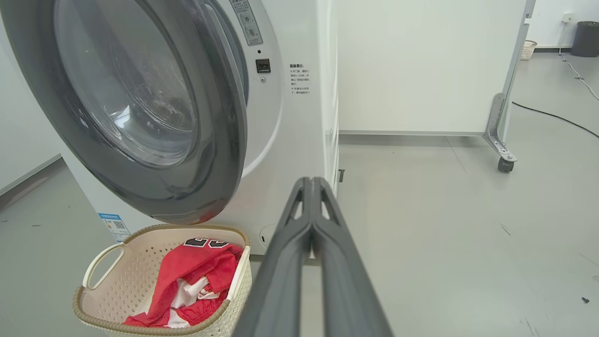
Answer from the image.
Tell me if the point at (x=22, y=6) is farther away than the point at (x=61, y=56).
no
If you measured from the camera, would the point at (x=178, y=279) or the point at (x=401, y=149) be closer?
Weighing the point at (x=178, y=279) against the point at (x=401, y=149) for camera distance, the nearer is the point at (x=178, y=279).
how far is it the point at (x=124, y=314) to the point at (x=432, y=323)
Between the point at (x=124, y=314) and the point at (x=432, y=323), the distance is 59.0cm.
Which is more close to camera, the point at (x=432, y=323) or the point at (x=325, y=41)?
The nearer to the camera, of the point at (x=432, y=323) and the point at (x=325, y=41), is the point at (x=325, y=41).
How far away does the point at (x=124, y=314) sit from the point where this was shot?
The distance between the lens and the point at (x=124, y=314) is 51.3cm.
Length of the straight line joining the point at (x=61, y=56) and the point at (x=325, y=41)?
The direct distance between the point at (x=61, y=56) and the point at (x=325, y=41) works out to 45.1cm.
